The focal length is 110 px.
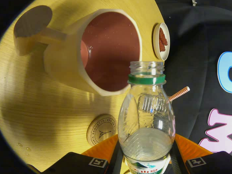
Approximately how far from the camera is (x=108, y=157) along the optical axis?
0.081 m

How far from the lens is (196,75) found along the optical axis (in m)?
0.440

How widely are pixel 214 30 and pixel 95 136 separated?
880mm

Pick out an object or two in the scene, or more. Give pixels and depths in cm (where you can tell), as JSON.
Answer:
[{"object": "table", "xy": [33, 98]}, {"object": "bottle", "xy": [146, 121], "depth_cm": 8.4}, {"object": "cup", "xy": [99, 52]}, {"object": "round cork coaster", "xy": [102, 129], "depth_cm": 25.7}, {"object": "small dish", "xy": [161, 41], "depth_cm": 40.9}]

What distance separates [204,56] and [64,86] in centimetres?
64.3

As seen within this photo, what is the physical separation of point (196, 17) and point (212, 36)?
22.8 centimetres

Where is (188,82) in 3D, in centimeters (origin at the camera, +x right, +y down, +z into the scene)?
(36.6, -3.0, 46.2)

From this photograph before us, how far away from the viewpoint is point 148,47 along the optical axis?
0.376m

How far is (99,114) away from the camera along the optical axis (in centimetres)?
25.9

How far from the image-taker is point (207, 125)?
366 millimetres

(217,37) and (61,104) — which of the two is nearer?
(61,104)

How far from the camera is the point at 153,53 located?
16.22 inches

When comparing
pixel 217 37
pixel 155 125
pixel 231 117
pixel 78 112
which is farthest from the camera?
pixel 217 37

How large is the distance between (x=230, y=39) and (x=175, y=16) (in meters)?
0.436

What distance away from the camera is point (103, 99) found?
26.7 centimetres

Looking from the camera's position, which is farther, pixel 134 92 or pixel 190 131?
pixel 190 131

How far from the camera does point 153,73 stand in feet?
0.270

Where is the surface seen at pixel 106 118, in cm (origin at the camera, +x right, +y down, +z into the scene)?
(-2.9, 9.1, 27.0)
